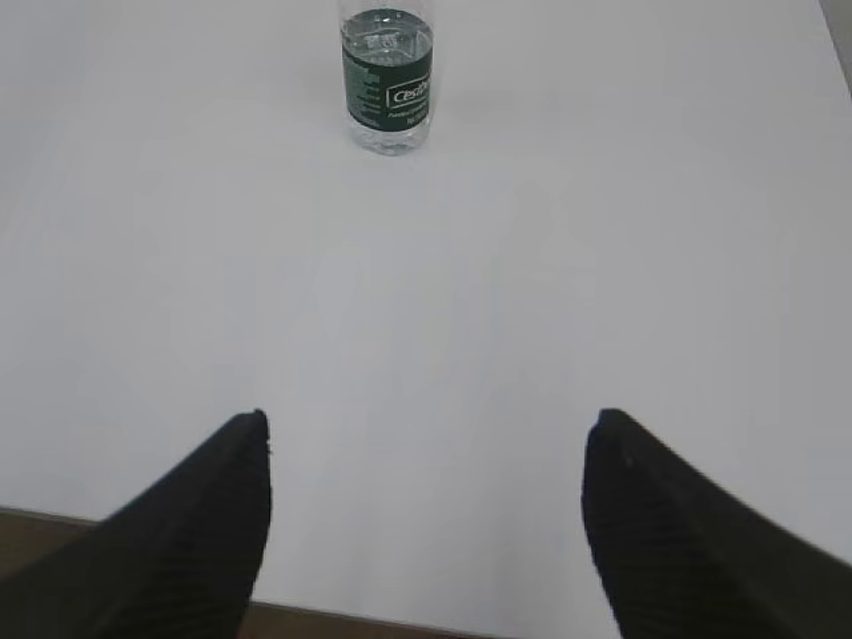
how far ahead of the gripper tips is the bottle @ (388, 79) along its axis -> 33.2 centimeters or so.
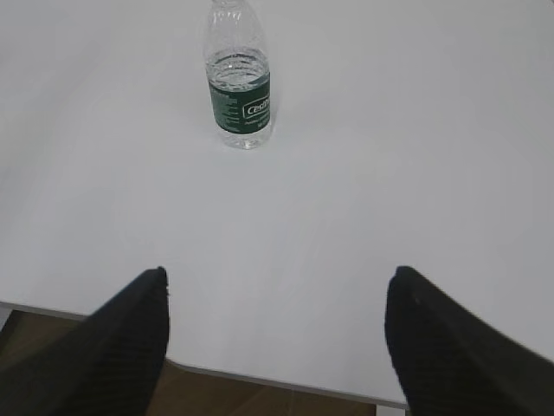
how far ahead of the gripper tips is the bottle @ (238, 78) along its axis -> 29.8 centimeters or so.
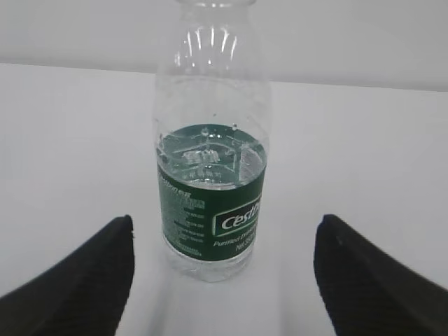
how far ahead of the gripper tips is the bottle @ (210, 189) along its axis -> 3.9 centimeters or so.
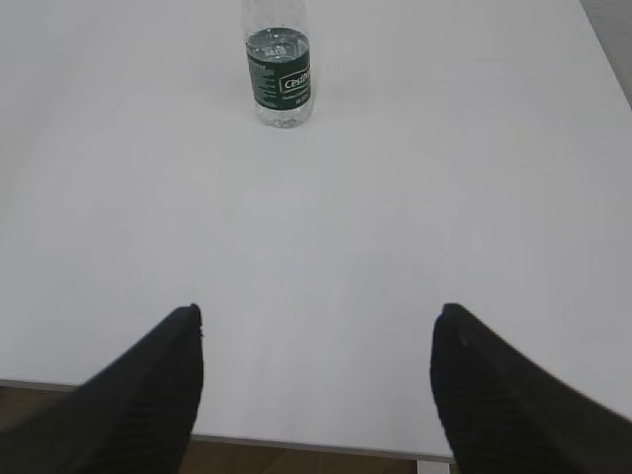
how far ahead of the gripper tips is the bottle @ (278, 74) along its axis -> 36.3 centimeters or so.
